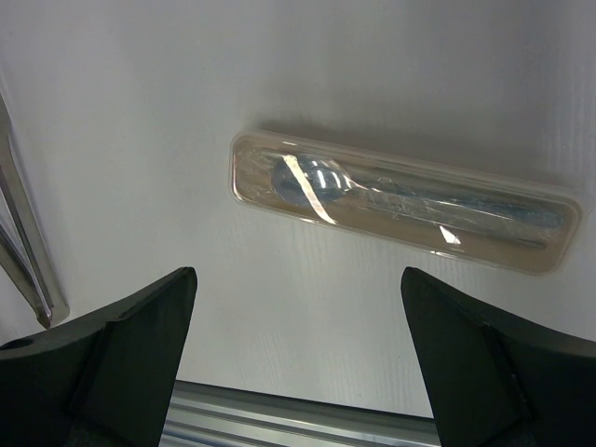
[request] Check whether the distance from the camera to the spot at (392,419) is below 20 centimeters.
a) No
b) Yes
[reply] a
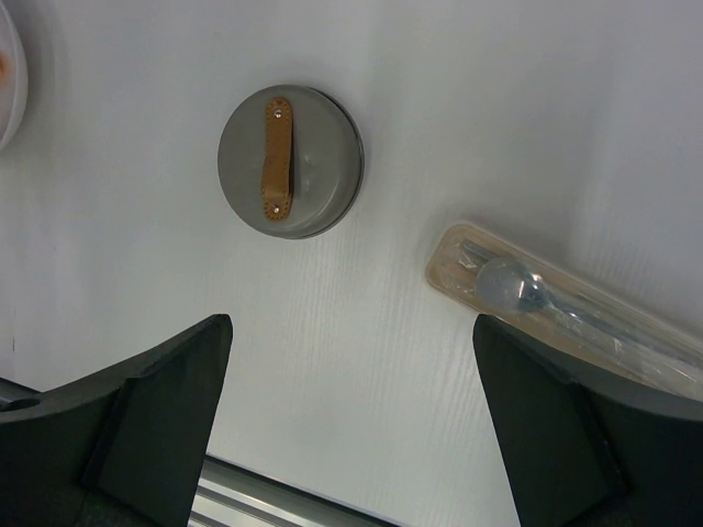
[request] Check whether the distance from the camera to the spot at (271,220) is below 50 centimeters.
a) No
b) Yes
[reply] b
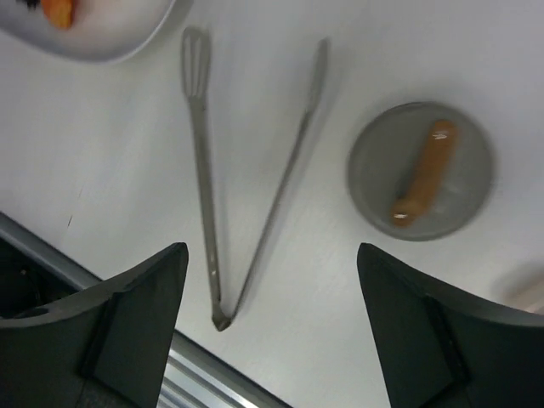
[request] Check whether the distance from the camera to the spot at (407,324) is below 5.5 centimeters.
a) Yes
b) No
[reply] b
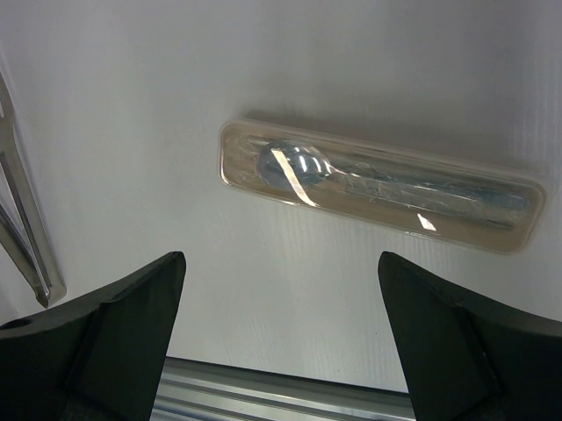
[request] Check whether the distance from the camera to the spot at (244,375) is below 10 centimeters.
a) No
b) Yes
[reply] a
